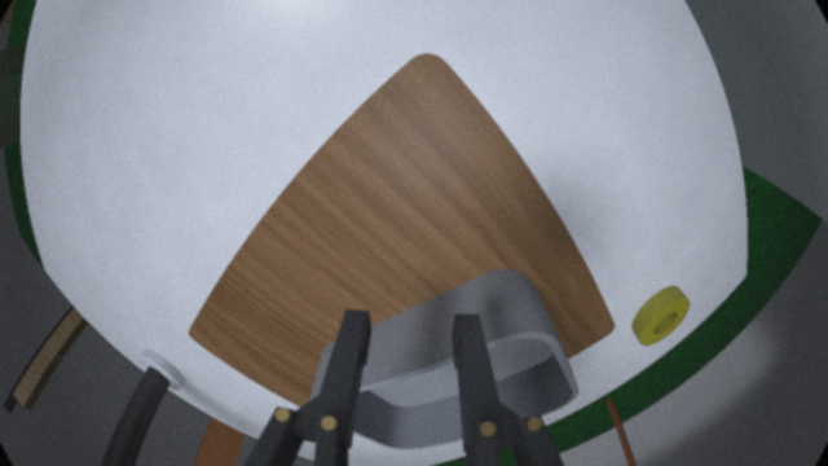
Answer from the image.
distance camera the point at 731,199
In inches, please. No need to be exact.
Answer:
approx. 6 in
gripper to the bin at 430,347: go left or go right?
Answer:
right
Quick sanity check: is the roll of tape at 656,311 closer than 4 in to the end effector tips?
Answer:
no
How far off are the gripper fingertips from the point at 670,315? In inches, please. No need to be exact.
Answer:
approx. 11 in
